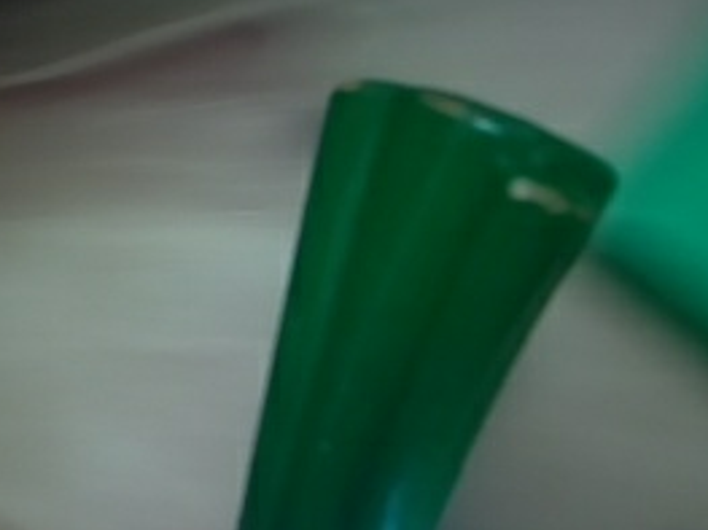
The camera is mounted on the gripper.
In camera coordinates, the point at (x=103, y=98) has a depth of 10.2 cm.
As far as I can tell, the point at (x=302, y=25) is 10.2 cm from the camera.
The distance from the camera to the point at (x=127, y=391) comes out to 9.7 cm.
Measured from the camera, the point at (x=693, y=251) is 9.8 cm away.
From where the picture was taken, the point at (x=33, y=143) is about 10.1 cm away.
